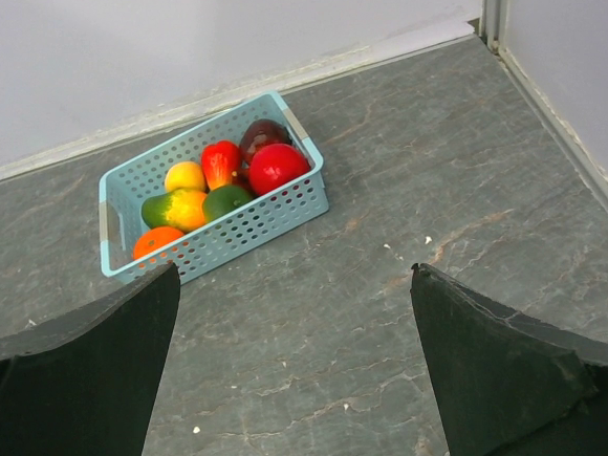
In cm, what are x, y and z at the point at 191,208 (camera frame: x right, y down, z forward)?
(-15.2, -2.7, 54.9)

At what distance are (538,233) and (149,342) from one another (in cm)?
44.1

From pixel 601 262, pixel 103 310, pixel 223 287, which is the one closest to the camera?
pixel 103 310

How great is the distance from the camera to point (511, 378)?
81 mm

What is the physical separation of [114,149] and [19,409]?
2.729 ft

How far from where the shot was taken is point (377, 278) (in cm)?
46.5

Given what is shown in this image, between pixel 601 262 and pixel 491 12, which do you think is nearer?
pixel 601 262

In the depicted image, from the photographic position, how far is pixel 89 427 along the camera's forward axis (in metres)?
0.086

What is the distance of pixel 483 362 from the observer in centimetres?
9.2

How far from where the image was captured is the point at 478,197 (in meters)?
0.491

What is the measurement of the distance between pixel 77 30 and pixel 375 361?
27.79 inches

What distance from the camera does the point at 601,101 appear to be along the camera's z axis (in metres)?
0.455

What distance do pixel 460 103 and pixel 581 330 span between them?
357 millimetres

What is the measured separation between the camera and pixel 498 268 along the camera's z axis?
1.414 ft

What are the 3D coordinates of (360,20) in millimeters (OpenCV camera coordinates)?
(97, -360, 702)

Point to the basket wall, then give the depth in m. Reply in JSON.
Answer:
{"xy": [267, 221], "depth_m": 0.511}

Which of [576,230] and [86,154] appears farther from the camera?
[86,154]

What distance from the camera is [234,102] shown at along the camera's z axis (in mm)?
770
